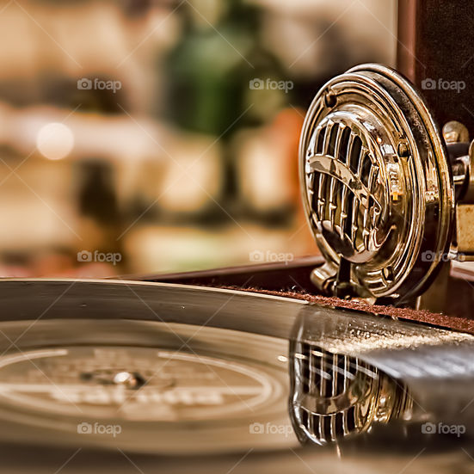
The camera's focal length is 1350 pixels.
The estimated length of the circular metal housing at <375, 185> is 57 millimetres.
From the lens, the circular metal housing at <375, 185> is about 331 millimetres away.
